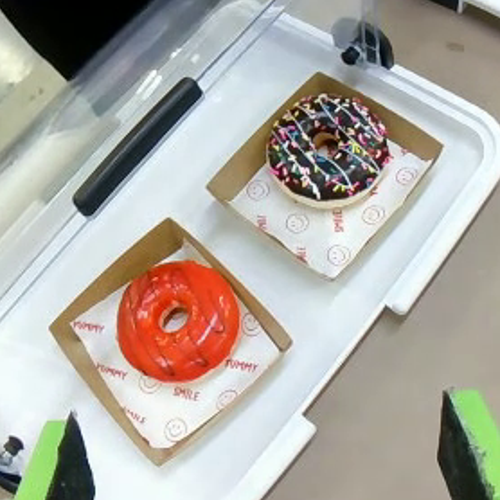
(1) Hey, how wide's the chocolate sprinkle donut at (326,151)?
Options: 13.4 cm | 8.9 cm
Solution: 8.9 cm
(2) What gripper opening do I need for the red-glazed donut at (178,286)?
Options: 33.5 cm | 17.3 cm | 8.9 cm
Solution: 8.9 cm
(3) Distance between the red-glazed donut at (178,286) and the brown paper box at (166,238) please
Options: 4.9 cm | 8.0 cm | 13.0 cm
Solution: 4.9 cm
